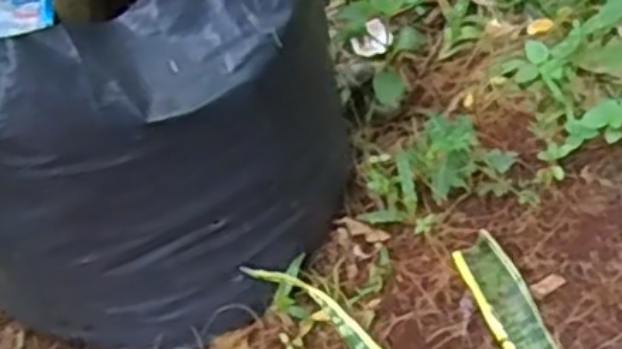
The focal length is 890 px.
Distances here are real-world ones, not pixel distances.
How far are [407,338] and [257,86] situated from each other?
0.786 ft

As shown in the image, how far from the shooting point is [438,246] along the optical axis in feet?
2.435

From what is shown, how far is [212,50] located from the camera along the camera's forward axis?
57.6 centimetres

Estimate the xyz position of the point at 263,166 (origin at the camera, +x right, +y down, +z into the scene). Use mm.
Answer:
(-33, -6, 641)

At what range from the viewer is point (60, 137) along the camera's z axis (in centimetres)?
54.4

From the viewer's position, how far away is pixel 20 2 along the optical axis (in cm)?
71.4

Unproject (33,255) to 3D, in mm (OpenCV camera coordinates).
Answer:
(-196, 57, 639)

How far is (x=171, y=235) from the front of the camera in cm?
62.9

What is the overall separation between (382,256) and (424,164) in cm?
9.0

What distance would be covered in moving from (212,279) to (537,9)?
1.489ft

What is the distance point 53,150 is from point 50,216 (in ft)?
0.215

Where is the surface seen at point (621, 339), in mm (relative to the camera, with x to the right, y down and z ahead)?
(237, 126, 661)

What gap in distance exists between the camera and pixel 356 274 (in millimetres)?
747

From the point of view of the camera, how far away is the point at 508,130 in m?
0.821

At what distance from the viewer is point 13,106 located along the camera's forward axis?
1.747 ft

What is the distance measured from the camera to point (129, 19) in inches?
22.70

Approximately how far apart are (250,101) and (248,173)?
0.065 metres
